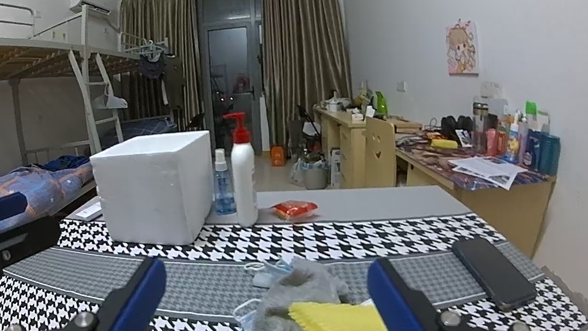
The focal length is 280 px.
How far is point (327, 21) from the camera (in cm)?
342.3
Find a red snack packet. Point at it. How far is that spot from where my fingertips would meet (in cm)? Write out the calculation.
Where the fingertips would meet: pixel (268, 261), depth: about 12.9 cm
Red snack packet: pixel (292, 209), depth: about 51.6 cm
Ahead = object depth - fingertip depth = 51.6 - 12.9 = 38.7 cm
Right of the fingertips: about 4.7 cm
Down from the fingertips: about 1.1 cm
Total distance = sqrt(ahead^2 + right^2 + down^2) = sqrt(38.7^2 + 4.7^2 + 1.1^2) = 39.0 cm
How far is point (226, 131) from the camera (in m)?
4.151
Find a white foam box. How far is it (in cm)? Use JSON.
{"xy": [153, 182], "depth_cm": 41.2}
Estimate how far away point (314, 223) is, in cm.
49.9
